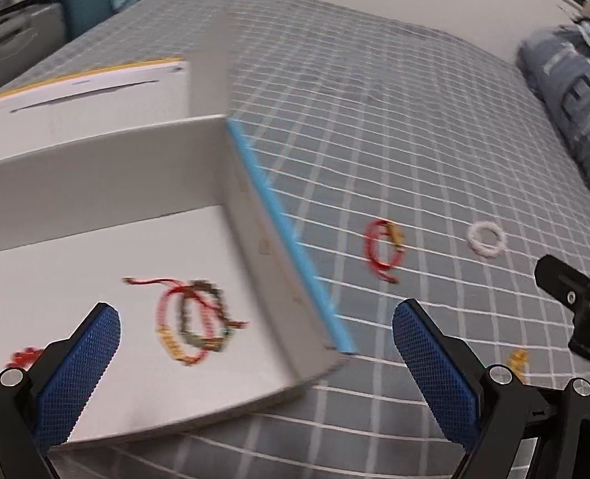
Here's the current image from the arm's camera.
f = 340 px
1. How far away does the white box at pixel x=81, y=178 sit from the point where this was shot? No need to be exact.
Roughly 26 centimetres
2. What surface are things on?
They are on grey fabric with a pattern of light crossing lines, which looks like a bedsheet.
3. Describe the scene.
An open white box with a blue edge holds a few bracelet-like items, including red cord and dark beads. To its right, a red and yellow band, a white ring and a small yellow object lie on grey checked fabric. Two blue-padded gripper fingers show in the foreground.
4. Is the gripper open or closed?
The gripper is open, with its two blue-padded fingers spread wide apart.
